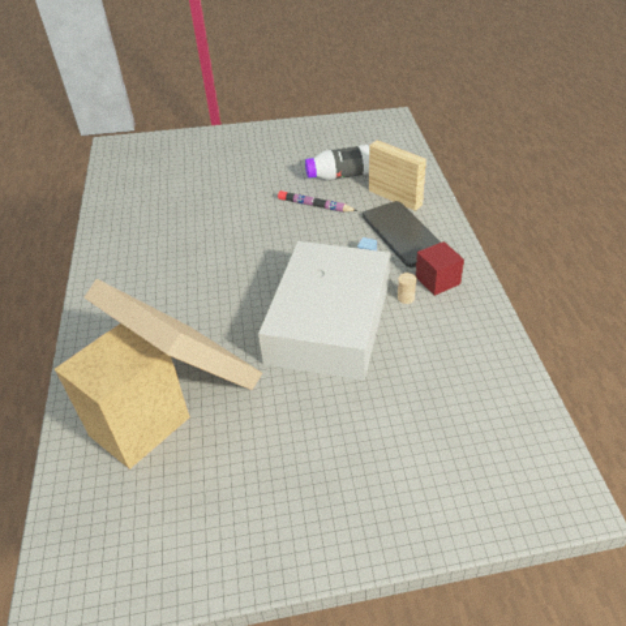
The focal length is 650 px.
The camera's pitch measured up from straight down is 45°.
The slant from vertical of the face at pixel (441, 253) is 90°.
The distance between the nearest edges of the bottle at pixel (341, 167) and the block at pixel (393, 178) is 2 cm.
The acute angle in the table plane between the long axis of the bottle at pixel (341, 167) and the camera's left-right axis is 13°.
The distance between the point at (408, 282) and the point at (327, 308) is 12 cm.
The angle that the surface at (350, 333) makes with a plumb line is 90°.
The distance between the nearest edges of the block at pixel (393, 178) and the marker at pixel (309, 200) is 6 cm.
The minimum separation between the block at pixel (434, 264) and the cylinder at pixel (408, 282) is 2 cm.
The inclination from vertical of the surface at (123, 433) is 0°.
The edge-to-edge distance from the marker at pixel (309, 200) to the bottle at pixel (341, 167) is 4 cm.
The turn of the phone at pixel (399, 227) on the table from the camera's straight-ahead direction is 22°.
